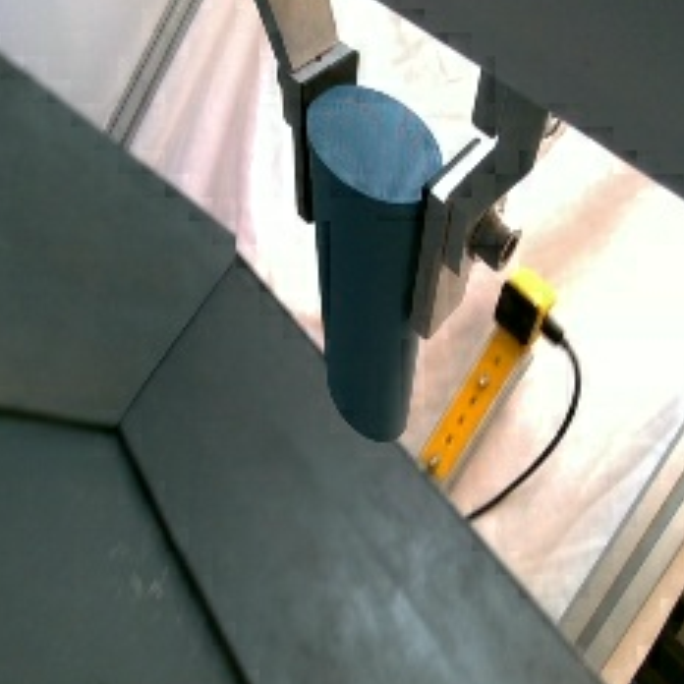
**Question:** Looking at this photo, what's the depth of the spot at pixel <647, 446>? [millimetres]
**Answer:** 433 millimetres

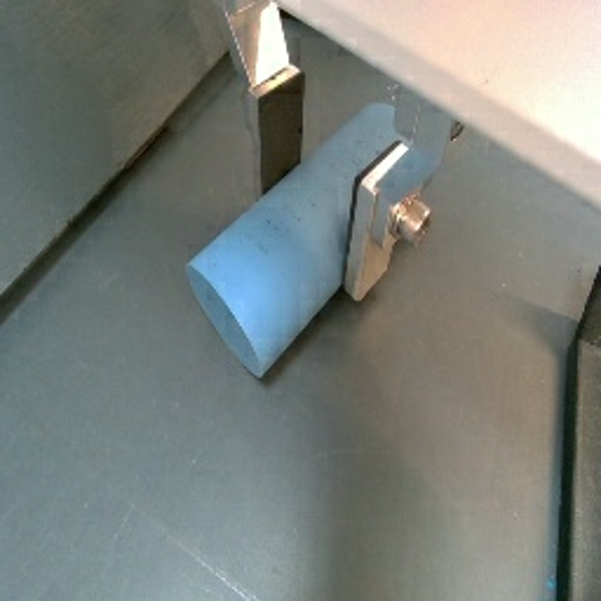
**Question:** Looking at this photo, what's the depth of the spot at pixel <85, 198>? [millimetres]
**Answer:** 173 millimetres

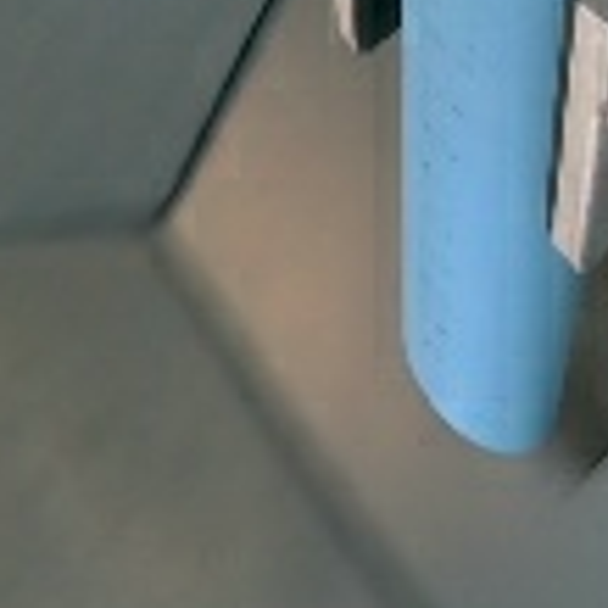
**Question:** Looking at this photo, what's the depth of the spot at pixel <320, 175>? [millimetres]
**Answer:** 521 millimetres

